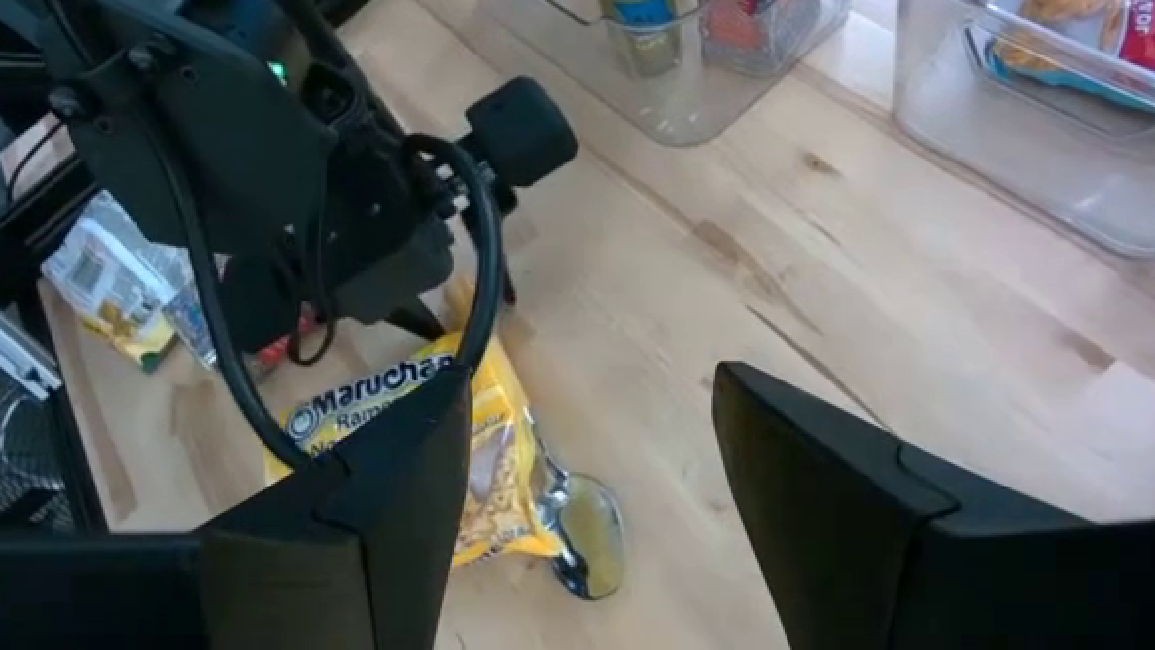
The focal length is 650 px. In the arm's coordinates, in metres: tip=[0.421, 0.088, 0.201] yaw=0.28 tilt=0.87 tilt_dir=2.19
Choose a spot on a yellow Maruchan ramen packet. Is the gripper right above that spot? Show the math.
Yellow Maruchan ramen packet: pixel (502, 524)
Going straight down, the gripper lands at: (744, 521)
Gap right in the picture: about -0.096 m
Gap up in the picture: about -0.001 m
Picture right, in the arm's axes = (cos(yaw), sin(yaw)) = (cos(0.28), sin(0.28)) = (0.961, 0.276)
Picture up, in the arm's axes = (-sin(yaw), cos(yaw)) = (-0.276, 0.961)
Move = gap right * picture right + gap up * picture up = -0.096 * (0.961, 0.276) + (-0.001) * (-0.276, 0.961) = (-0.092, -0.027) m
Goal = tip + move = (0.421, 0.088) + (-0.092, -0.027) = (0.329, 0.061) m
Distance to move = sqrt((-0.092)^2 + (-0.027)^2) = 0.096 m
Lined up (within 0.02 m)? 0.096 >= 0.02, so no
